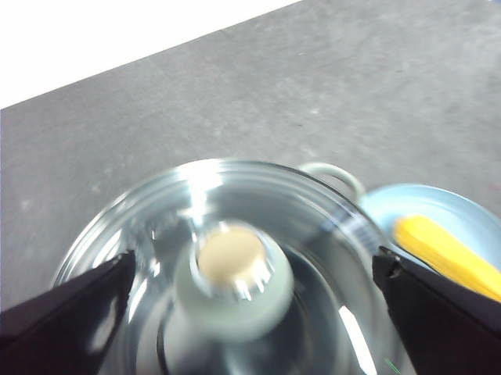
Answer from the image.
### If you cropped inward from the left edge of this photo, which would be cut off first, the yellow corn at pixel (418, 233) or the lid at pixel (337, 330)?
the lid

### In a left-right flipped copy of this picture, which side would the lid at pixel (337, 330) be on relative to the yellow corn at pixel (418, 233), left or right?
right

